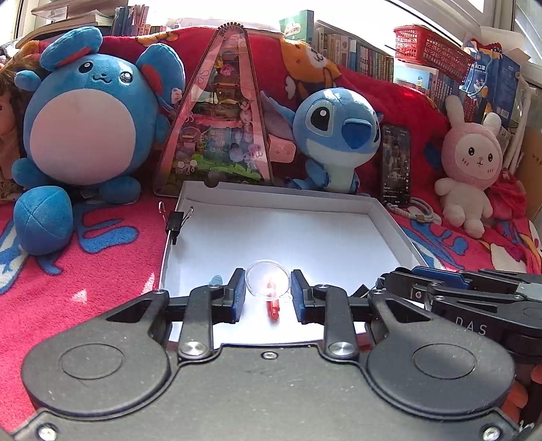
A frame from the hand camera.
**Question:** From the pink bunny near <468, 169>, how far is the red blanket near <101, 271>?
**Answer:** approx. 65.4 cm

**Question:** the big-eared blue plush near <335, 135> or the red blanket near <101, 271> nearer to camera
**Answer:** the red blanket

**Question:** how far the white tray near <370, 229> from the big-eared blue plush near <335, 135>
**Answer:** approx. 15.1 cm

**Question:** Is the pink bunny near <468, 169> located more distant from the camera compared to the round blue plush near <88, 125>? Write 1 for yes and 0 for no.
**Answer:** 1

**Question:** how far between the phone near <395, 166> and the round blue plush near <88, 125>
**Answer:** approx. 51.7 cm

